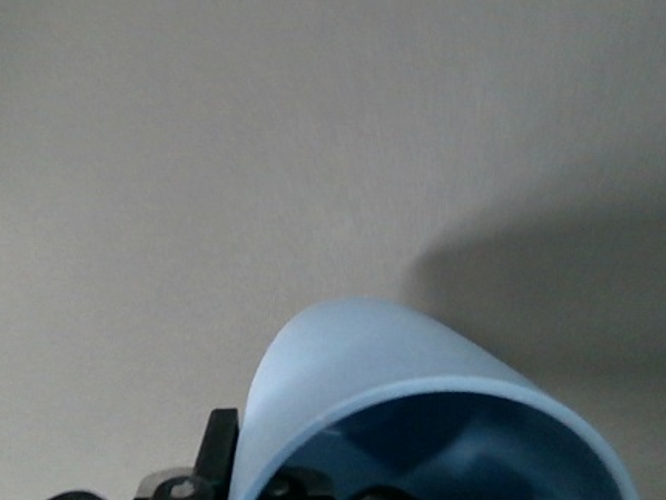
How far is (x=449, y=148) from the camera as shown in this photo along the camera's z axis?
20.8cm

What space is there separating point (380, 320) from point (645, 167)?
8.9 cm

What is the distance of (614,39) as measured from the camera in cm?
17.5

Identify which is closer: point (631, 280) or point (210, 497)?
point (210, 497)

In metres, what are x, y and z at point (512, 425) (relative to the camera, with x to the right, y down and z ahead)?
(0.049, 0.048, 0.167)

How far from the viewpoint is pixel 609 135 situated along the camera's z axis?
0.597ft

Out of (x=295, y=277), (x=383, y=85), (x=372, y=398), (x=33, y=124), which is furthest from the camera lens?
(x=33, y=124)

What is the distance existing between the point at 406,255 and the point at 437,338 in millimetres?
71

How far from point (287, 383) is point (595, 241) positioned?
0.111m

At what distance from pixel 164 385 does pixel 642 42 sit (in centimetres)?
27.3

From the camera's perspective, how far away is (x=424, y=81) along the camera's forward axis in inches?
8.11

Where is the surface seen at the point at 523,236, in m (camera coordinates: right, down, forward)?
(0.063, -0.004, 0.204)

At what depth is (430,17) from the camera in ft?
0.653

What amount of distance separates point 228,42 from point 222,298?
118 millimetres

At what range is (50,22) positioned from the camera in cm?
29.7

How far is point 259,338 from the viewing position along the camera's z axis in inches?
11.00

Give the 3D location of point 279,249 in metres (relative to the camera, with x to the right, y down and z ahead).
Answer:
(-0.023, 0.000, 0.259)

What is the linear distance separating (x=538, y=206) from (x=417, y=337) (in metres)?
0.072

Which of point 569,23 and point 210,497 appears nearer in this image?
point 210,497

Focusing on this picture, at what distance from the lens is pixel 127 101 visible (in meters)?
0.283

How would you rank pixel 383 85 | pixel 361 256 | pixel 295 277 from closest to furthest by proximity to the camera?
pixel 383 85, pixel 361 256, pixel 295 277

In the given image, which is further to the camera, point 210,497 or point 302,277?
point 302,277

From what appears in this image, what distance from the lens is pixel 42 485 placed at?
0.442 m
